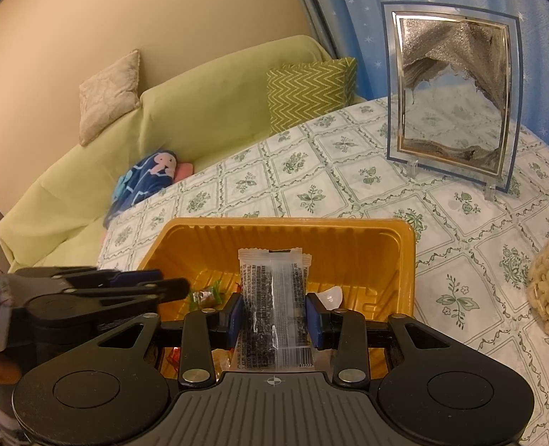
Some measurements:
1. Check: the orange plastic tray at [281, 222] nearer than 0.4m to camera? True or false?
True
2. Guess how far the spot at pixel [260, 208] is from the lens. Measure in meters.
About 0.37m
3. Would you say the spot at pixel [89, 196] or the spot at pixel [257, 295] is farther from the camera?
The spot at pixel [89, 196]
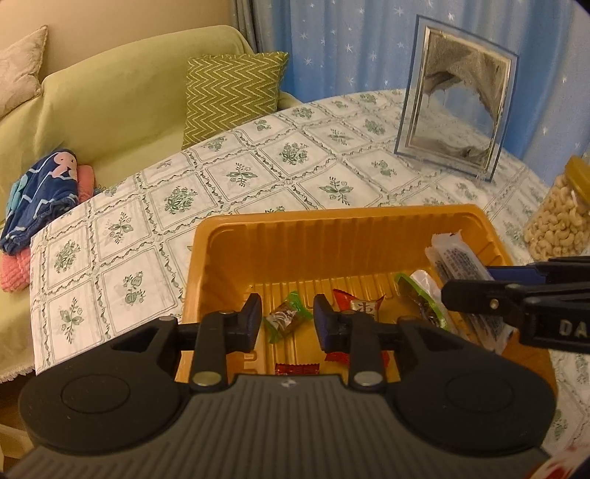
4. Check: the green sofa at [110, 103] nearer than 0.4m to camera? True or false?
False
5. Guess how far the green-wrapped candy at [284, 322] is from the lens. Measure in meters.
About 0.21m
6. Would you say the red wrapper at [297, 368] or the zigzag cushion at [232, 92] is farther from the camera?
The zigzag cushion
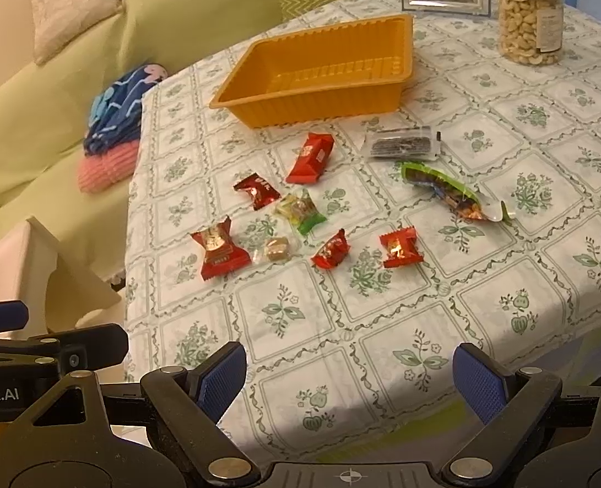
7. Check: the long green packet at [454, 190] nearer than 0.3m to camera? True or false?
False
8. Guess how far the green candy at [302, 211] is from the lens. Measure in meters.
About 0.41m
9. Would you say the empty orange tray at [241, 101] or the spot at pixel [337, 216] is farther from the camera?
The empty orange tray at [241, 101]
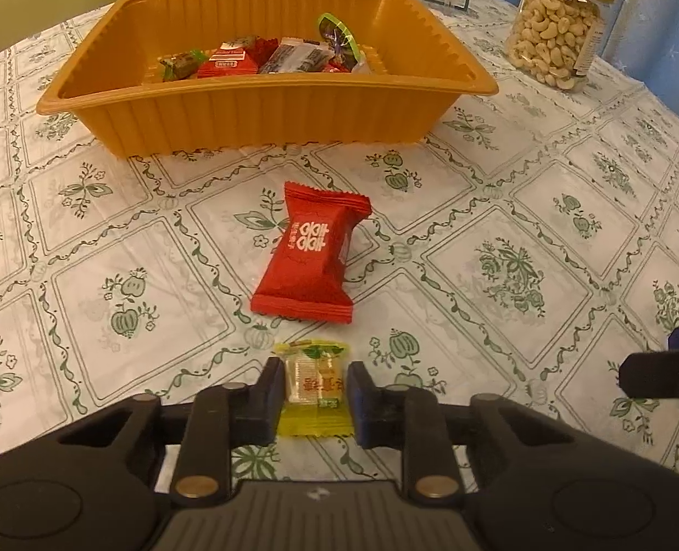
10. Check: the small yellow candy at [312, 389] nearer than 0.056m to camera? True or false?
False
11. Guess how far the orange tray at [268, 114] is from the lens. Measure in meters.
About 0.22m
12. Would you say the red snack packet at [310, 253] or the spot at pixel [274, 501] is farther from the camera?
The red snack packet at [310, 253]
